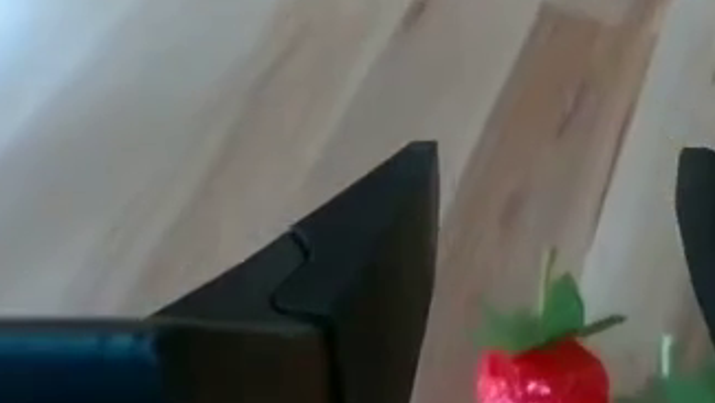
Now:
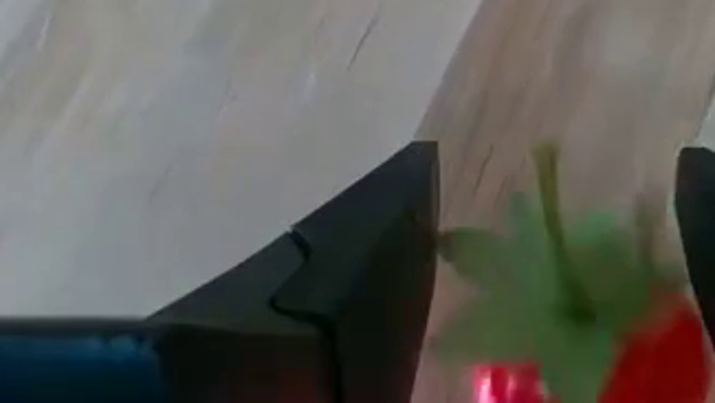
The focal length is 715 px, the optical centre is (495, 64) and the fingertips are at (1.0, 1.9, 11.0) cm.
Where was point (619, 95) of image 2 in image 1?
[536, 244]
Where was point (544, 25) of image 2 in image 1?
[492, 202]
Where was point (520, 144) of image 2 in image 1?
[480, 269]
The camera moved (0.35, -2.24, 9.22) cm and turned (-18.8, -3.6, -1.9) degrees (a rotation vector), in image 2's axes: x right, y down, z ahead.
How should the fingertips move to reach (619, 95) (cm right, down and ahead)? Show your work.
Match in image 1: (536, 244)
Lens distortion: small
Corrected for the turn = (536, 244) rotated by (18.8, 3.6, 1.9) degrees = (578, 8)
Parallax in y = 8 - 95 = -87 px
Pixels from centre = 8 - 64 = -56 px
Depth = (focal length × move down - pixels from centre × move ahead) / parallax = (715 × (-2.24) - (-56) × 9.22) / (-87) = (-1601.6 - (-516.32)) / (-87) = -1085.28 / (-87) = 12.5 cm
Right of the camera = (x - centre x) × depth / focal length = (619 - 495) × 12.5 / 715 = 2.2 cm
Down from the camera = (y - centre y) × depth / focal length = (95 - 64) × 12.5 / 715 = 0.5 cm
Offset = (right, down, depth) - fingertips = (2.2, 0.5, 12.5) - (1.0, 1.9, 11.0) = (1.2, -1.4, 1.5) cm
Between the fingers? no
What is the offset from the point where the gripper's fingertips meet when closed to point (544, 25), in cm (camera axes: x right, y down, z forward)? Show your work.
Match in image 1: (492, 202)
Lens distortion: small
Corrected for the turn = (492, 202) rotated by (18.8, 3.6, 1.9) degrees = (537, -34)
Parallax in y = -34 - 25 = -59 px
Pixels from centre = -34 - 64 = -98 px
Depth = (focal length × move down - pixels from centre × move ahead) / parallax = (715 × (-2.24) - (-98) × 9.22) / (-59) = (-1601.6 - (-903.56)) / (-59) = -698.04 / (-59) = 11.8 cm
Right of the camera = (x - centre x) × depth / focal length = (544 - 495) × 11.8 / 715 = 0.8 cm
Down from the camera = (y - centre y) × depth / focal length = (25 - 64) × 11.8 / 715 = -0.6 cm
Offset = (right, down, depth) - fingertips = (0.8, -0.6, 11.8) - (1.0, 1.9, 11.0) = (-0.2, -2.5, 0.8) cm
Between the fingers? no
